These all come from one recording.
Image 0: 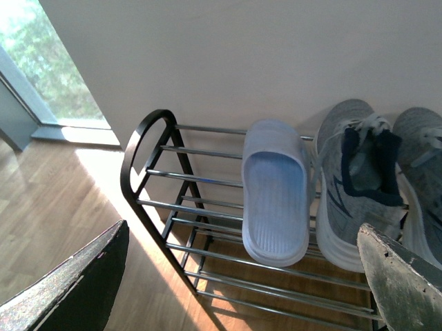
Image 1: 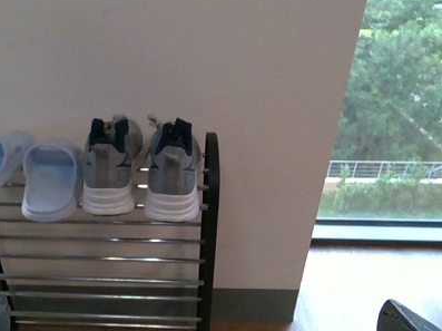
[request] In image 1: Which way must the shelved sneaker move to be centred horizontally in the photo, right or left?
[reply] Right
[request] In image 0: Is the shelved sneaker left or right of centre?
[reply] Right
